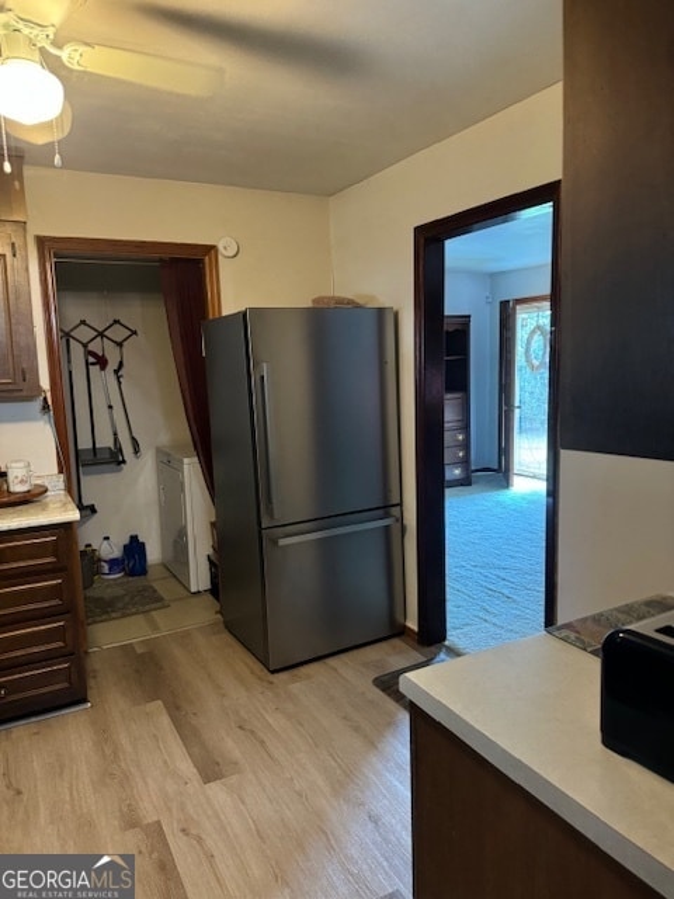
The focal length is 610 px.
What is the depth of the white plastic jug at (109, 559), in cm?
438.3
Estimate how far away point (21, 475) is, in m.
2.816
